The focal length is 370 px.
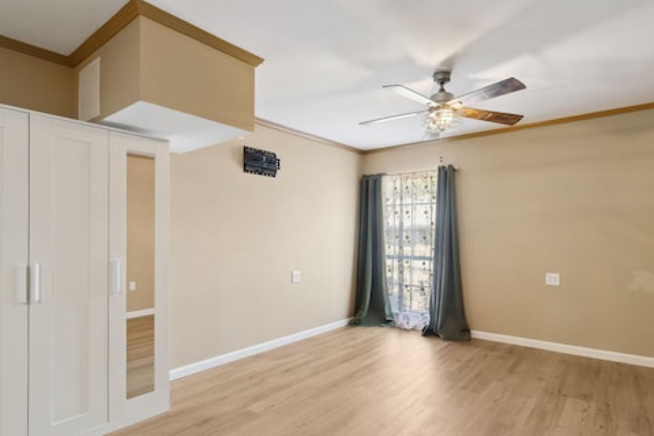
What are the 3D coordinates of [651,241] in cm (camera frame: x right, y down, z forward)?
(323, 24, 360)

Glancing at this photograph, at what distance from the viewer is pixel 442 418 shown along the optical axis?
99.8 inches

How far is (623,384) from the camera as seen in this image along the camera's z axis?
3.10 metres

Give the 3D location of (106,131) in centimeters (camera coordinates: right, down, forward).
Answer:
(-144, -56, 256)

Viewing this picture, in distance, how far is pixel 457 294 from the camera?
4669mm

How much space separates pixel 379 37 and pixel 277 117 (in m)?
1.87

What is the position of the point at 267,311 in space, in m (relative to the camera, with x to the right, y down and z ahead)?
(-0.68, 1.09, 4.28)

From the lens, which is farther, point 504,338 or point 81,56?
point 504,338

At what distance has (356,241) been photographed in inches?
222

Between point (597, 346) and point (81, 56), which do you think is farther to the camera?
point (597, 346)

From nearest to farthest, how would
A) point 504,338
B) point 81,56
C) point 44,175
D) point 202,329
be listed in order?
point 44,175 → point 81,56 → point 202,329 → point 504,338

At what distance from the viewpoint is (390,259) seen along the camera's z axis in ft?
17.9

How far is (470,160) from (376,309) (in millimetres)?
2421

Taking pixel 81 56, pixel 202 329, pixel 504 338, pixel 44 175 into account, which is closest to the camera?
pixel 44 175

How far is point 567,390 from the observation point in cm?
300

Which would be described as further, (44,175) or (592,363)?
(592,363)

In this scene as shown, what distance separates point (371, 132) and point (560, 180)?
2.25 m

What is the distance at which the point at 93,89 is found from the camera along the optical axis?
2.67 meters

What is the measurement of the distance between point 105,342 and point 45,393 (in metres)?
0.40

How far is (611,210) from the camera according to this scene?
384cm

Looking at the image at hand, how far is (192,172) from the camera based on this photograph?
11.9 feet

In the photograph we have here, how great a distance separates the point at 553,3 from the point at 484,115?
36.2 inches

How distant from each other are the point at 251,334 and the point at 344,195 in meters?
2.39
